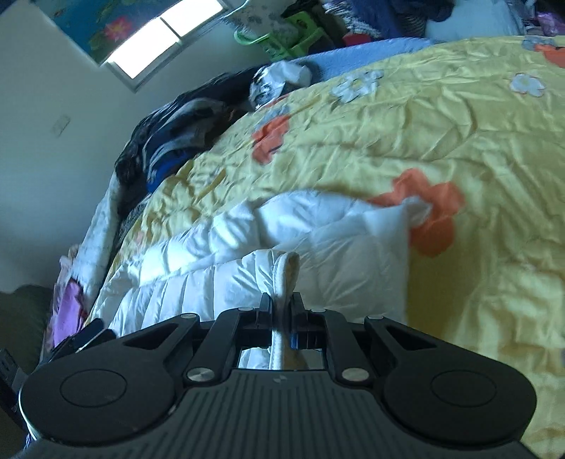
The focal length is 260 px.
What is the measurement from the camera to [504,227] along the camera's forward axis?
15.3 cm

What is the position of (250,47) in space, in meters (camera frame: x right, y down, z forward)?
(-0.241, -1.577, 1.773)

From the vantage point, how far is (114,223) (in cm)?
85.2

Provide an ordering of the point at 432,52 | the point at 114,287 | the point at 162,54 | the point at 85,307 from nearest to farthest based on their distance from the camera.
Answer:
1. the point at 432,52
2. the point at 114,287
3. the point at 85,307
4. the point at 162,54

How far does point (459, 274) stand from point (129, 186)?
104.4 centimetres

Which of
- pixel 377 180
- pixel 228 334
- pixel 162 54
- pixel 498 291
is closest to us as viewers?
pixel 228 334

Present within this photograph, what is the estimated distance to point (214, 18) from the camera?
5.214 feet

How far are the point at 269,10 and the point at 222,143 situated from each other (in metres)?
1.789

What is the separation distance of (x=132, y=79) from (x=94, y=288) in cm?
165.5

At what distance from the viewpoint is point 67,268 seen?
1110 mm

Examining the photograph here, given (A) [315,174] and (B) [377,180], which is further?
(A) [315,174]

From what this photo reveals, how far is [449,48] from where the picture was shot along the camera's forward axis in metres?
0.299

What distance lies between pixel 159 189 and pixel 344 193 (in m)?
0.475

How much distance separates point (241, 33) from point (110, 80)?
3.455ft

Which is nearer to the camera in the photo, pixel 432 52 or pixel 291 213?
pixel 291 213

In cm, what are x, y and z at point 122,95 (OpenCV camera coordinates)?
(-118.1, -106.1, 151.6)

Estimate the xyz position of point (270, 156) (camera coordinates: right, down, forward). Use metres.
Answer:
(-0.014, -0.132, 0.420)

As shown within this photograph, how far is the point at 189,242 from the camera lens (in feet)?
1.090

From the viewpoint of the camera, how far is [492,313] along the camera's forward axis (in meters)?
0.132

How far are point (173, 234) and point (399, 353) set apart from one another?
0.473m

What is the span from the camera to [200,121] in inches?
24.56

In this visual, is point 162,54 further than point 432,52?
Yes

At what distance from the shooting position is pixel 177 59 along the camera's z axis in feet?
5.292
